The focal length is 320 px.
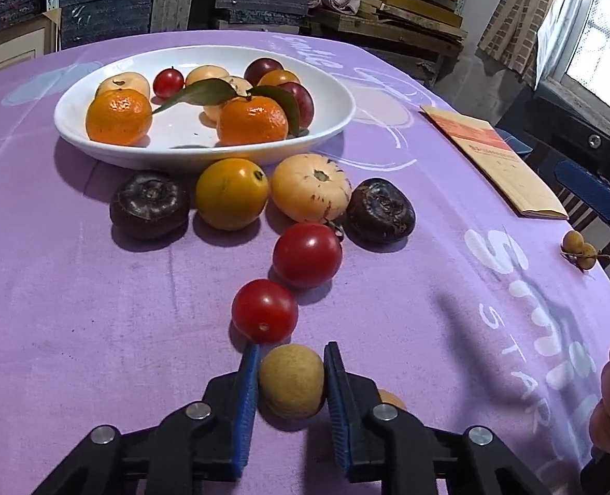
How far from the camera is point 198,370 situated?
0.388 feet

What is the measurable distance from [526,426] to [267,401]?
146 millimetres

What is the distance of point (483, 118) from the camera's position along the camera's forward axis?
139.6 centimetres

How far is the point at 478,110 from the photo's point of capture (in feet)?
4.644

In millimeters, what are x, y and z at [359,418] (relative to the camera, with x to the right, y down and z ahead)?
(15, 45, 76)

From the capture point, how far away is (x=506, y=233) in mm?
243

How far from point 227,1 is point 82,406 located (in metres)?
1.413

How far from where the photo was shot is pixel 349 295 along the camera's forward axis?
0.161 meters

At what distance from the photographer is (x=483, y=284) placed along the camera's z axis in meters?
0.191

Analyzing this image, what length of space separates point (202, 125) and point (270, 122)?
0.077m

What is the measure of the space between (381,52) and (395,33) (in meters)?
0.123

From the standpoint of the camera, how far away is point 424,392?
0.433 ft

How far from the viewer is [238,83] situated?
218mm

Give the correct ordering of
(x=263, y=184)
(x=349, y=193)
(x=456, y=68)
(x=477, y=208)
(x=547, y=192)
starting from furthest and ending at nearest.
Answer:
(x=456, y=68) > (x=547, y=192) > (x=477, y=208) > (x=349, y=193) > (x=263, y=184)

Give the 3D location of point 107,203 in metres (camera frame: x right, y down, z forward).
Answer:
(-0.121, -0.029, 0.168)

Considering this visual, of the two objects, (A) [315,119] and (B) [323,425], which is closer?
(B) [323,425]

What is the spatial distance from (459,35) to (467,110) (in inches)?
16.97

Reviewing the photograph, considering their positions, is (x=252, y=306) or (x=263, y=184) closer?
(x=252, y=306)

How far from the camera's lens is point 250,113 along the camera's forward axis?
7.15 inches

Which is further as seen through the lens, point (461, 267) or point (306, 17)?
point (306, 17)

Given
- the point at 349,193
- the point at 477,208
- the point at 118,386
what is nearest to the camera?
the point at 118,386

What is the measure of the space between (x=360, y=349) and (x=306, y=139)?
0.122 metres

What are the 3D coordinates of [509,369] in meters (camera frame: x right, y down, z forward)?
(0.121, 0.069, 0.148)
